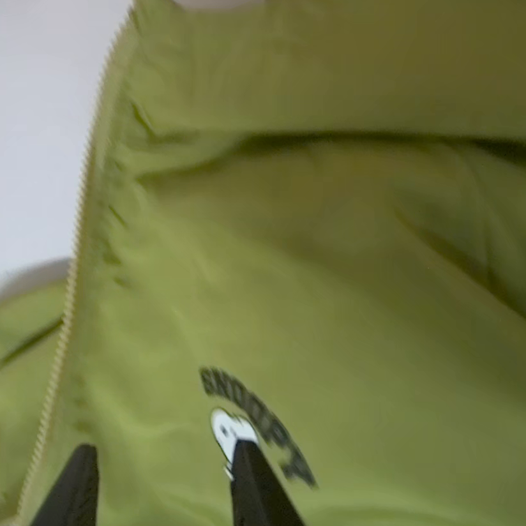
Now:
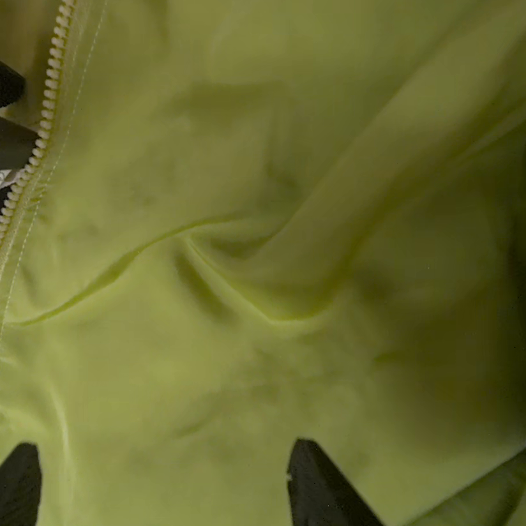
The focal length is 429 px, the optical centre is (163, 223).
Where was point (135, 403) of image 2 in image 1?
out of view
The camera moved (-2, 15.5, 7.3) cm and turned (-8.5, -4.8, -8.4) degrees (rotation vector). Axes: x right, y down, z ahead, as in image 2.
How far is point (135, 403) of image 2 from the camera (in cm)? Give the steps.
In image 1: out of view, so can't triangulate
Depth by eye ≈ 17.6 cm
